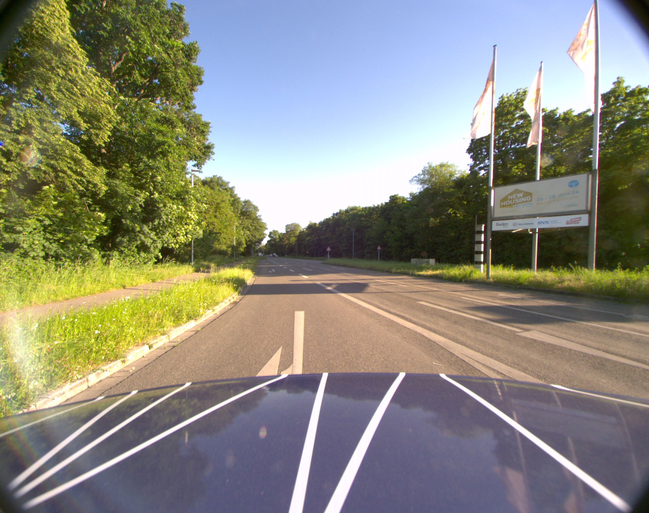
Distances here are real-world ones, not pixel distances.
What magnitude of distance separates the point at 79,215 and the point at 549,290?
19.3 m

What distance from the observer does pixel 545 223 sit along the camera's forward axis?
9.63m

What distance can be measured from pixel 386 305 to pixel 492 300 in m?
3.79

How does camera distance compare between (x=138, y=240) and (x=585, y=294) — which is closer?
(x=585, y=294)

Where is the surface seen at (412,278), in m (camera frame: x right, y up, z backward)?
(5.68, -1.29, -14.89)

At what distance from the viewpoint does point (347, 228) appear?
65602 millimetres

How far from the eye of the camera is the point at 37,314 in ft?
19.4

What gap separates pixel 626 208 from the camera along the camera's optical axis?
69.1ft

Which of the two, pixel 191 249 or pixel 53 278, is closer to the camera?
pixel 53 278

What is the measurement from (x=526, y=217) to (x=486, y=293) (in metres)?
3.99

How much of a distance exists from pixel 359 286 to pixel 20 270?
12.7m

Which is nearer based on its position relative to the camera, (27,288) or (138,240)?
(27,288)

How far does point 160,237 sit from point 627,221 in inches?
1471

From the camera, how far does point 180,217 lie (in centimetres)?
1464

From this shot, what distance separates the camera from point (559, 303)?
24.1ft

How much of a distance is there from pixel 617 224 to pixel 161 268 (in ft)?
122

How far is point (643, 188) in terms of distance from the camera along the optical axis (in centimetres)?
1965

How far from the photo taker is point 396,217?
161 feet

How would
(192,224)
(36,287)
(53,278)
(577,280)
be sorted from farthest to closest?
(192,224) > (577,280) > (53,278) > (36,287)

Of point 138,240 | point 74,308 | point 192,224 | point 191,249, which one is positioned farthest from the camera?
point 191,249

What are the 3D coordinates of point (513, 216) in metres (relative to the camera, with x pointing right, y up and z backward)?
(8.53, 1.92, -10.34)

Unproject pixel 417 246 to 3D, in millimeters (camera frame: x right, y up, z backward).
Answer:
(15690, 2152, -38908)

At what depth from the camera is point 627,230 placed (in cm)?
1999
